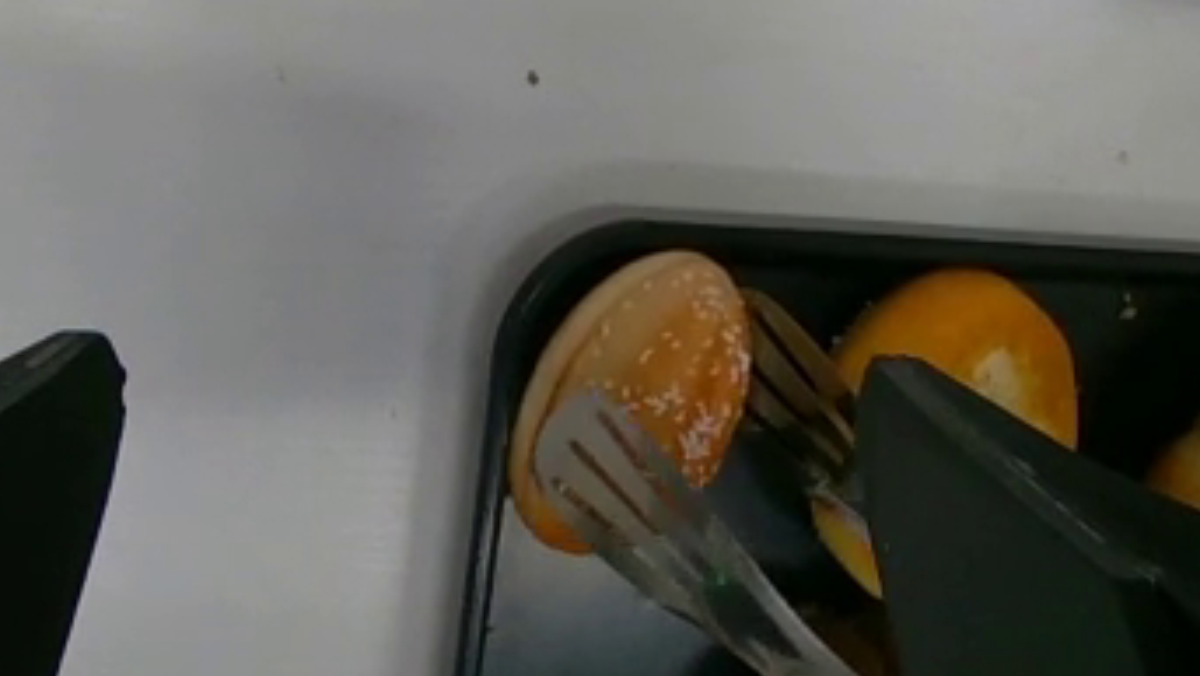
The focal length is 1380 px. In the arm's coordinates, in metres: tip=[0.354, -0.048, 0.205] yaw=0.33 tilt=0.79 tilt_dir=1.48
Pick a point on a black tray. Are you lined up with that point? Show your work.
Black tray: pixel (572, 646)
Spot straight below the gripper: (204, 155)
Error right in the picture ≈ 0.096 m
Error up in the picture ≈ -0.145 m
Picture right, in the arm's axes = (cos(yaw), sin(yaw)) = (cos(0.33), sin(0.33)) = (0.946, 0.324)
Picture up, in the arm's axes = (-sin(yaw), cos(yaw)) = (-0.324, 0.946)
Move = error right * picture right + error up * picture up = 0.096 * (0.946, 0.324) + (-0.145) * (-0.324, 0.946) = (0.138, -0.106) m
Goal = tip + move = (0.354, -0.048) + (0.138, -0.106) = (0.492, -0.154) m
Length of the move = sqrt(0.138^2 + (-0.106)^2) = 0.174 m
Lined up (within 0.02 m)? 0.174 >= 0.02, so no
